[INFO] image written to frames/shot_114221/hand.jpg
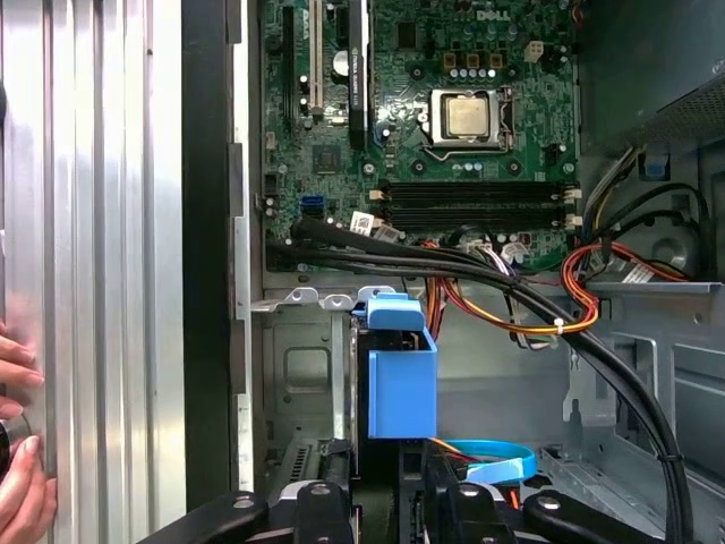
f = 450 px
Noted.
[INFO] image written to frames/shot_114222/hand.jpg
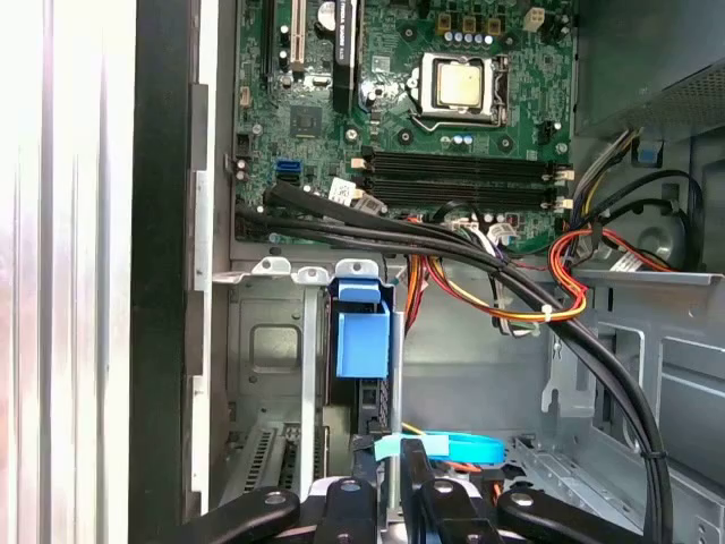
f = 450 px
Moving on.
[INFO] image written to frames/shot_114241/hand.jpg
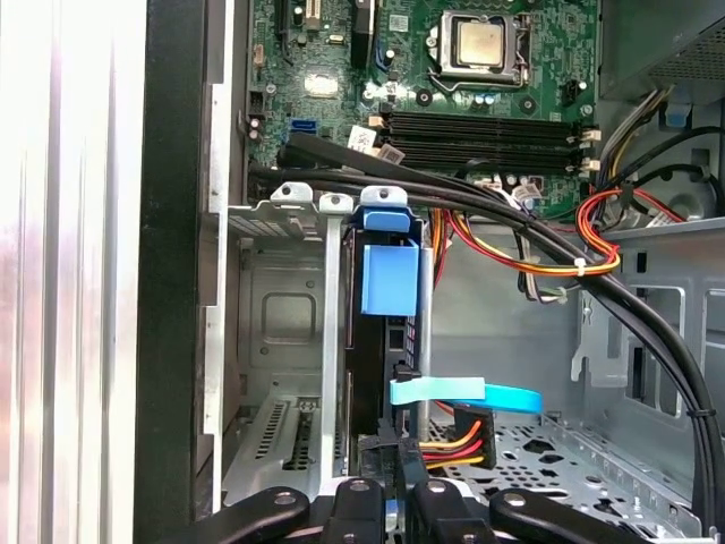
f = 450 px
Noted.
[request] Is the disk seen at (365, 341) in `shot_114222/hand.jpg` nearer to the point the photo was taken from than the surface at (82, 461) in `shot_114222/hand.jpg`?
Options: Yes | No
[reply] Yes
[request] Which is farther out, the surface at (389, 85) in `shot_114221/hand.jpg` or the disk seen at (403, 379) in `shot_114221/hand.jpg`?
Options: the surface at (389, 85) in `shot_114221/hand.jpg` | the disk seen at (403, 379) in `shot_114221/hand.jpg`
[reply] the surface at (389, 85) in `shot_114221/hand.jpg`
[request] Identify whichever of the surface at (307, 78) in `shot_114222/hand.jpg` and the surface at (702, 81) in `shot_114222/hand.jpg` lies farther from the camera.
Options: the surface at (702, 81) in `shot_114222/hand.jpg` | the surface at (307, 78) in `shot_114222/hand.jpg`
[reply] the surface at (307, 78) in `shot_114222/hand.jpg`
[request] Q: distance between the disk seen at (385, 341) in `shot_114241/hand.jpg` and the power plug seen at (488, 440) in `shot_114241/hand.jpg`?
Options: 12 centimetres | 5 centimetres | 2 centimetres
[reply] 5 centimetres
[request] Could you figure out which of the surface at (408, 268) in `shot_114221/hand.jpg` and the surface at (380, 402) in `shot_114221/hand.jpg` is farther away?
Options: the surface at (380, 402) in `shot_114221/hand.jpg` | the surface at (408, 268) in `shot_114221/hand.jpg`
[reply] the surface at (408, 268) in `shot_114221/hand.jpg`
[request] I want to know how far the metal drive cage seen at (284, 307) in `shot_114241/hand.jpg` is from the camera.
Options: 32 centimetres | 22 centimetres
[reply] 32 centimetres
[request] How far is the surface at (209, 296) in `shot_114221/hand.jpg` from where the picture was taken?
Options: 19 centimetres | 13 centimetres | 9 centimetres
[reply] 19 centimetres
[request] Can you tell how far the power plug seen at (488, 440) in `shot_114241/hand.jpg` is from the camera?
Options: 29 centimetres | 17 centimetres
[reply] 17 centimetres
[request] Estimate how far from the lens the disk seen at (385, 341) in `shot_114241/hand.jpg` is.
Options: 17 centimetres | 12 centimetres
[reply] 17 centimetres
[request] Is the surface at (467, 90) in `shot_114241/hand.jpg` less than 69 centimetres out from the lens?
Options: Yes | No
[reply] Yes
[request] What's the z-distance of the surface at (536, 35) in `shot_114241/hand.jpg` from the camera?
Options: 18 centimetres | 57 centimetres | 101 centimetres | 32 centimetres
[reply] 32 centimetres
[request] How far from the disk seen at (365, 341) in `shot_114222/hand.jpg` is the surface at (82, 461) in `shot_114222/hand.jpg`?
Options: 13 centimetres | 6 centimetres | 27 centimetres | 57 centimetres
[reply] 27 centimetres
